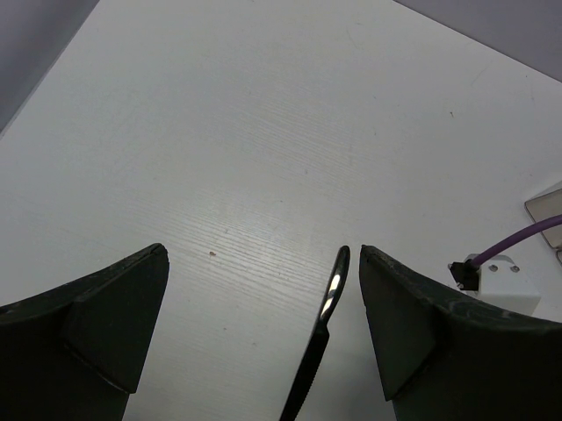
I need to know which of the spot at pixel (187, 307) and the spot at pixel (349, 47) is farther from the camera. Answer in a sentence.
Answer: From the camera's viewpoint, the farther of the spot at pixel (187, 307) and the spot at pixel (349, 47) is the spot at pixel (349, 47).
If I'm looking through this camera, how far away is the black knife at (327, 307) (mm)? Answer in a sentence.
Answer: From the lens, the black knife at (327, 307) is about 383 millimeters away.
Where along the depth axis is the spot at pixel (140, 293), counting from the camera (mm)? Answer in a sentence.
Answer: Looking through the camera, the spot at pixel (140, 293) is about 120 millimeters away.
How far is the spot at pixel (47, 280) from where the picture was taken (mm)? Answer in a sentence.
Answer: From where the picture was taken, the spot at pixel (47, 280) is about 332 millimeters away.
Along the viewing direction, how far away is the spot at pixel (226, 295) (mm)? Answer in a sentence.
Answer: From the viewpoint of this photo, the spot at pixel (226, 295) is 365 millimeters away.
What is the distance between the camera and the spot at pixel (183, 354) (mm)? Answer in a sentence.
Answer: The spot at pixel (183, 354) is at a depth of 339 millimeters.
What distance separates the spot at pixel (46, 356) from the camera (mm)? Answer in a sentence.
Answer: From where the picture was taken, the spot at pixel (46, 356) is about 73 millimeters away.
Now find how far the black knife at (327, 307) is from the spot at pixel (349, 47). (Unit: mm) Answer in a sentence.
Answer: The distance of the spot at pixel (349, 47) from the black knife at (327, 307) is about 374 millimeters.
